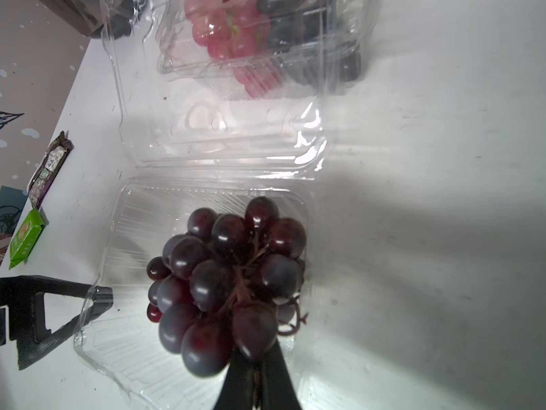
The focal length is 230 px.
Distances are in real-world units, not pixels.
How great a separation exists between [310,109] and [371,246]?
109 millimetres

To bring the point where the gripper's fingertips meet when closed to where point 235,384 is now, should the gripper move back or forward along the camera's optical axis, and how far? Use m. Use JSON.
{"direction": "back", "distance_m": 0.032}

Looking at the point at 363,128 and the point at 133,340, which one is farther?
the point at 133,340

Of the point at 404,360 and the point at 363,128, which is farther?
the point at 363,128

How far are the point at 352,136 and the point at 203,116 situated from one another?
157mm

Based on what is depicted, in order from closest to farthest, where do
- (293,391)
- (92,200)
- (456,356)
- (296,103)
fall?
(293,391) < (456,356) < (296,103) < (92,200)

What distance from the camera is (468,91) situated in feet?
0.478

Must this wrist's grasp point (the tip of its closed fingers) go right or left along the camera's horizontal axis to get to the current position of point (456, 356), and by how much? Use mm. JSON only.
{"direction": "right", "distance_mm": 97}

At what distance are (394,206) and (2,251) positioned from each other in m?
0.705

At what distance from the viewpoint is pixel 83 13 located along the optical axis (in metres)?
0.329

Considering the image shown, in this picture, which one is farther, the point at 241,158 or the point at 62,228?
the point at 62,228

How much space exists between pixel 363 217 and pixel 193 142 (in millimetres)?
181

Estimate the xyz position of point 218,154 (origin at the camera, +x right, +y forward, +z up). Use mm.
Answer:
(-54, 220, 46)

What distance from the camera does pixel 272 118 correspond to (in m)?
0.202

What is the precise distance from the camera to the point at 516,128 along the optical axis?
13.2 centimetres

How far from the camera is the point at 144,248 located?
0.770 feet

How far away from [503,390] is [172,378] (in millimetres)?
208

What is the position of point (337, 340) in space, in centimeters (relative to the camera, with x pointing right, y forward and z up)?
(3.9, 14.4, -7.7)

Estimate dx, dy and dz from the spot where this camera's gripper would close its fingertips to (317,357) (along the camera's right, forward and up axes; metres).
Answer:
(0.034, 0.051, -0.038)

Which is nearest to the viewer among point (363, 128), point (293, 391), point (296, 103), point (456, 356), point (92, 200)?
point (293, 391)

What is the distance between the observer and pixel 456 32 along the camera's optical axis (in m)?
0.156

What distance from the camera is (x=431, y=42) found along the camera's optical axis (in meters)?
0.161

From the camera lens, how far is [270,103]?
0.208 metres

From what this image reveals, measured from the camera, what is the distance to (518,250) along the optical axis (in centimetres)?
12.2

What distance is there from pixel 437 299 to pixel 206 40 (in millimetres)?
226

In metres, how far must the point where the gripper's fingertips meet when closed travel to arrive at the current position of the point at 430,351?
0.095

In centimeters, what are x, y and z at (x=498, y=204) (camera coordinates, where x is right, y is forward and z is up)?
(11.7, 12.8, 0.0)
